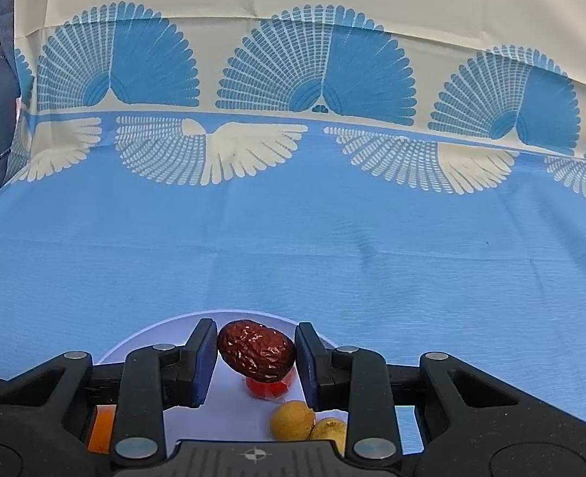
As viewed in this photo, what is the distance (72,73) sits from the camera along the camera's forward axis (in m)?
0.506

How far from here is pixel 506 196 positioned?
17.71 inches

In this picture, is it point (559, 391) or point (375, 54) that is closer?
point (559, 391)

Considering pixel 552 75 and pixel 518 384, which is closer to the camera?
pixel 518 384

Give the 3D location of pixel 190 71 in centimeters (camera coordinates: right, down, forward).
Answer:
(-14.2, -23.7, 52.4)

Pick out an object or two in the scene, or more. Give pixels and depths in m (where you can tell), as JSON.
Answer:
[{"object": "wrinkled red date", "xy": [256, 351], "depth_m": 0.126}, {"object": "plate", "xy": [184, 330]}]

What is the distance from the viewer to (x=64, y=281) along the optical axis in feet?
1.118

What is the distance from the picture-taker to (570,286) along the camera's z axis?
1.099ft

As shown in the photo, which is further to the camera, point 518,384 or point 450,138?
point 450,138

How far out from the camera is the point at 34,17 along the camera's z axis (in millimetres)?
471

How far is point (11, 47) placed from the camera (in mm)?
488

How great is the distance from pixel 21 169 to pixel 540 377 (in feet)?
2.266

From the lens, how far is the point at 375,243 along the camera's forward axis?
0.386 m

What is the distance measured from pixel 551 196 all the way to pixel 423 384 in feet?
1.588

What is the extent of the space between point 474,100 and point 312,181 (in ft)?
0.956

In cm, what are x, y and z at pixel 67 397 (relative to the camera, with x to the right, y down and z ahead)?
(-4.4, 3.2, 6.7)

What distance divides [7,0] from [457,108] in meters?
0.742

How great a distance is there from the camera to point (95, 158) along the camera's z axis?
518 mm
